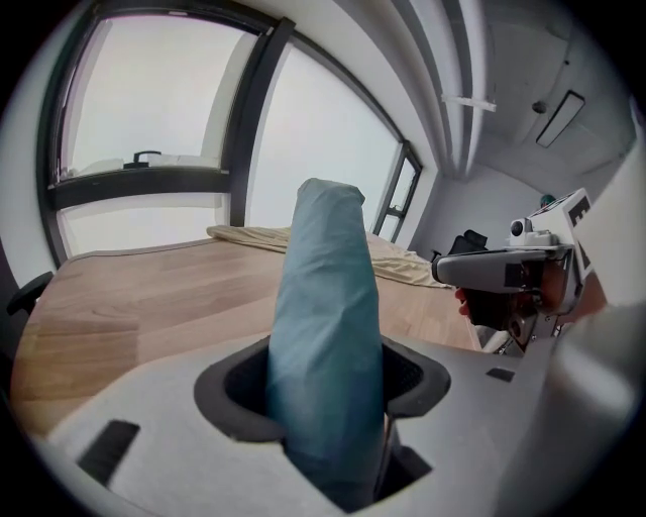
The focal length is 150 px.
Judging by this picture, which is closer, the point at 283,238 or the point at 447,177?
the point at 283,238

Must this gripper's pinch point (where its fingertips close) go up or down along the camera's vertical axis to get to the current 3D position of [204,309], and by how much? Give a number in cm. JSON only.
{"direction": "down", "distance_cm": 3.4}

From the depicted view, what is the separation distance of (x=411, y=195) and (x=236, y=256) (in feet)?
9.351

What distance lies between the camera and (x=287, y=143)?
753mm

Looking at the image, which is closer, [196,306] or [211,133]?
[196,306]

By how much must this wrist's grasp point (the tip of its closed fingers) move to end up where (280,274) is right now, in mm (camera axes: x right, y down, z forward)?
(-107, -12, 244)

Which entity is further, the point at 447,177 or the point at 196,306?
the point at 447,177

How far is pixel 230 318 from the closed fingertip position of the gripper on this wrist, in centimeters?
18.9

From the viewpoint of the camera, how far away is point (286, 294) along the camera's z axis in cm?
9.5

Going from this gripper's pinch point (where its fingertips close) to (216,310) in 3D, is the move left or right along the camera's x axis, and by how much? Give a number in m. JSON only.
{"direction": "left", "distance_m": 0.182}

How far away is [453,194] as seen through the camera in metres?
2.410

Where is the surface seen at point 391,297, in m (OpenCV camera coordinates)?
(0.182, 0.107, 0.372)

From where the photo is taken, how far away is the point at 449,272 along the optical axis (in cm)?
11.3

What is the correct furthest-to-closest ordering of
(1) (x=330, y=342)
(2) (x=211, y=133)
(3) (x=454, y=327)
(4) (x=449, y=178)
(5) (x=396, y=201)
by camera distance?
(4) (x=449, y=178) > (5) (x=396, y=201) > (2) (x=211, y=133) > (3) (x=454, y=327) > (1) (x=330, y=342)

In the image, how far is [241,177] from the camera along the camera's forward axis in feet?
2.010

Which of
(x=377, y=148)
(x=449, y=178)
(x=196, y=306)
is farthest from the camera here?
(x=449, y=178)

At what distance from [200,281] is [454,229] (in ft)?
12.348

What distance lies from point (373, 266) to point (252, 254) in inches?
14.83

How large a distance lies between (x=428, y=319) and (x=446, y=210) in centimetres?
341.7

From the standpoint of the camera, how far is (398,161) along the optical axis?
5.105 feet

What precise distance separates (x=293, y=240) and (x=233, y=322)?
0.185 metres

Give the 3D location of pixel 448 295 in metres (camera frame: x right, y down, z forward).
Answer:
(0.458, 0.140, 0.449)

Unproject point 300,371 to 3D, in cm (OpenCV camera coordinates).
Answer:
(-1.0, 5.4, 6.2)

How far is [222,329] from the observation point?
0.190 metres

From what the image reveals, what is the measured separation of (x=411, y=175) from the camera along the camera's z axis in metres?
2.103

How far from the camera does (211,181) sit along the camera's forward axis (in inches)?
21.97

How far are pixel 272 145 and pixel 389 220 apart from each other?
2036mm
